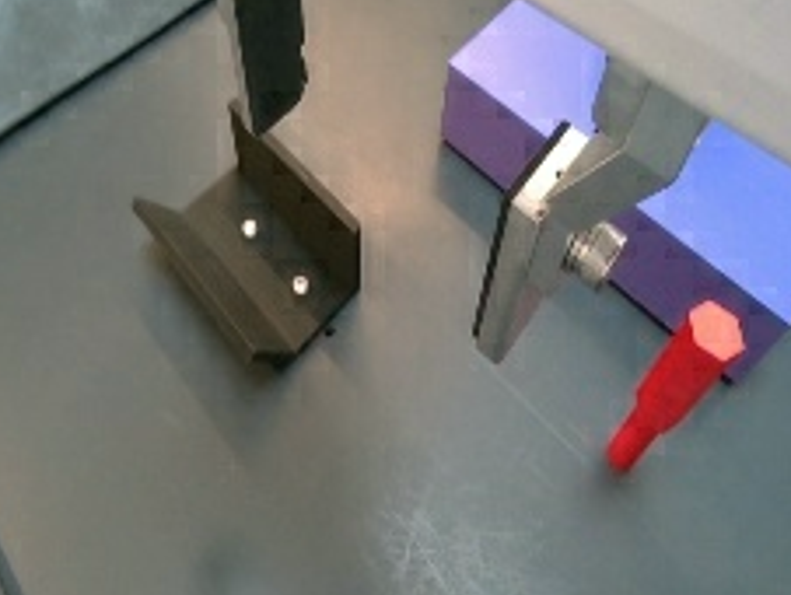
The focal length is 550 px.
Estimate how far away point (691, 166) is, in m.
0.33
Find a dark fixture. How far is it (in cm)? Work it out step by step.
Position in the image: (260, 260)
Edges: (205, 191), (331, 322)
Apparent size = sqrt((331 - 205)**2 + (322 - 191)**2) = 182 px
Physical size ~ 12.2 cm
Distance = focal length * physical size / apparent size = 550 * 12.2 / 182 = 36.9 cm
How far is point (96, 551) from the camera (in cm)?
28.9
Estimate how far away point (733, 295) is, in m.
0.30
